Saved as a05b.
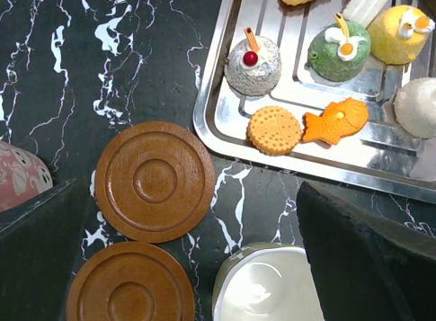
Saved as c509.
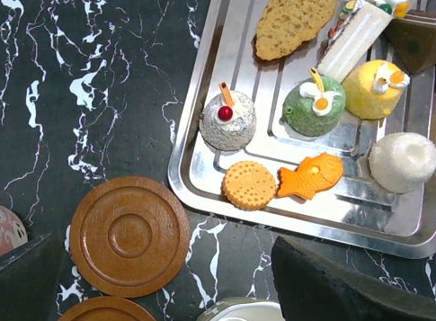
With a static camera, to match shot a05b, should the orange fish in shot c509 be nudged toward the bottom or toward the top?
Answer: Toward the top.
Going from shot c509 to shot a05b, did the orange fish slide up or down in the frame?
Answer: Up.
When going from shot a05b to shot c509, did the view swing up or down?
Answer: Up.
